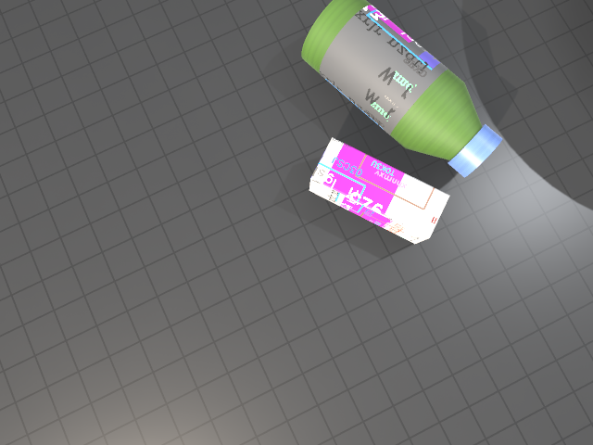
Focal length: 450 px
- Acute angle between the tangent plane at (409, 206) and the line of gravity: 90 deg
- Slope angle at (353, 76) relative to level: 56 deg
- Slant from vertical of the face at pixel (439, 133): 43 deg
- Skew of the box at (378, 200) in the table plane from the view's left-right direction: 27 deg
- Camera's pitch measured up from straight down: 9 deg
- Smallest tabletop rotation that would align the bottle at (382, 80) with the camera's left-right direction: 43 deg
